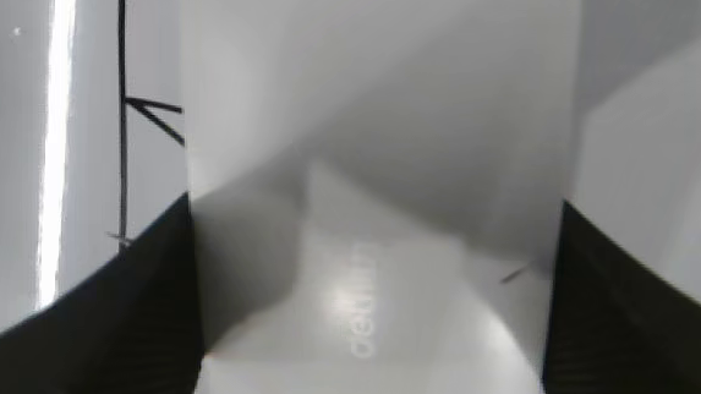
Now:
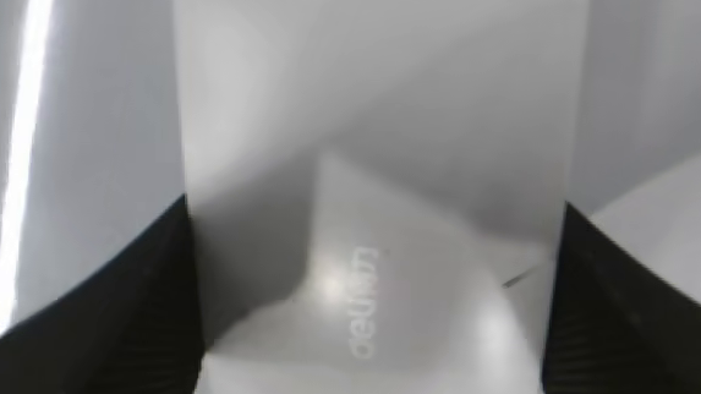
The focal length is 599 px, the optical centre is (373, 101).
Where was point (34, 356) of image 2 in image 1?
on the gripper
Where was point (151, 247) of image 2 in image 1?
on the gripper
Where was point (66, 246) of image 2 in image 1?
out of view
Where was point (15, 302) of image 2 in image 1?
out of view
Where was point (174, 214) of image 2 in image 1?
on the gripper
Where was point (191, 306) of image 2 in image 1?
on the gripper
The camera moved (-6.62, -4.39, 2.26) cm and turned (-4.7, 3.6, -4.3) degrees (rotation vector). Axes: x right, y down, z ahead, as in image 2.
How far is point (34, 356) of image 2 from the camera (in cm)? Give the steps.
Match in image 1: it moves with the camera, so can't triangulate
Estimated depth ~ 6.8 cm
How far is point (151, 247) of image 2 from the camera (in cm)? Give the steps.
Match in image 1: it moves with the camera, so can't triangulate
Estimated depth ~ 9.2 cm
